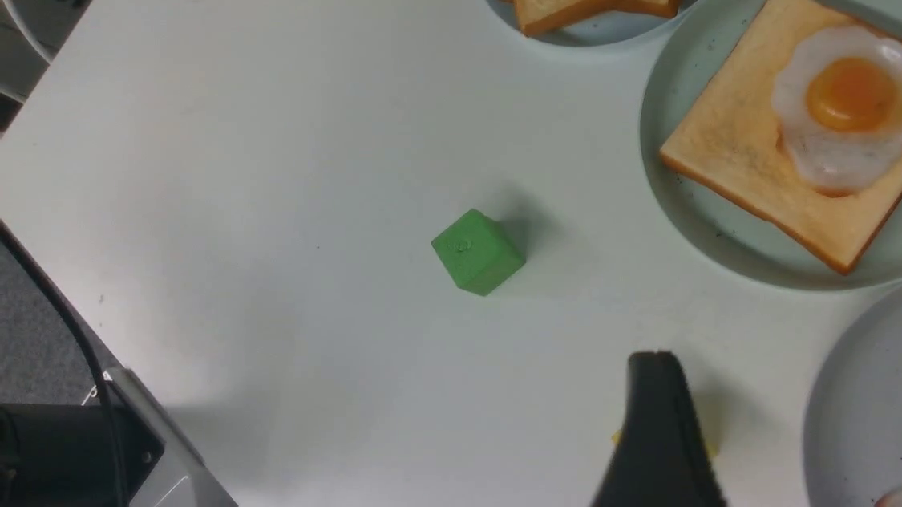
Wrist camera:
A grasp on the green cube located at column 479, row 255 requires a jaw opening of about 39 millimeters.
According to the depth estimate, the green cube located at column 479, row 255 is 413 millimeters from the camera.
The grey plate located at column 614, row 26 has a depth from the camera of 447 millimeters.
